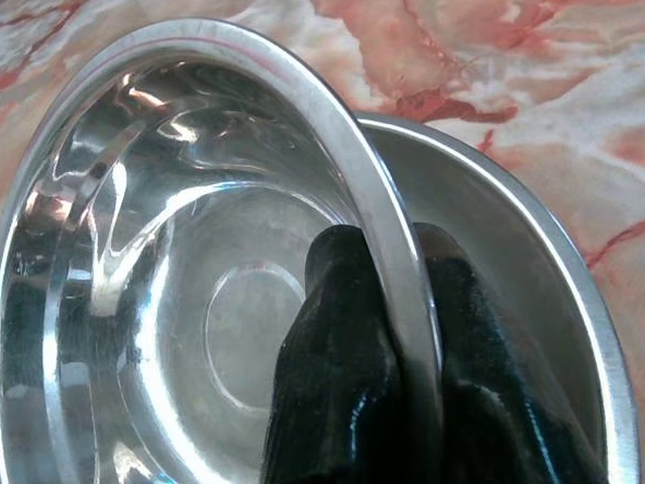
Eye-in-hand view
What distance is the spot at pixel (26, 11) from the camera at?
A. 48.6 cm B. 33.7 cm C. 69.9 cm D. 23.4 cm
A.
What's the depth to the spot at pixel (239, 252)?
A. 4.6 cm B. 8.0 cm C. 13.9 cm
C.
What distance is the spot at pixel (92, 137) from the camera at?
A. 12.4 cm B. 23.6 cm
A.
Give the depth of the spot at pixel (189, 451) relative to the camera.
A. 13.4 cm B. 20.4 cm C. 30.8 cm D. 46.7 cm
A.
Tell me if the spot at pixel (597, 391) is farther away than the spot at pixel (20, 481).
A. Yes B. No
B.
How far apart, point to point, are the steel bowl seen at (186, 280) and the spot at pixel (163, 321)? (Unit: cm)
1.6 cm.
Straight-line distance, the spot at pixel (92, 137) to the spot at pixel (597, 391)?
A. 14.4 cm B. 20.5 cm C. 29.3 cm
A.
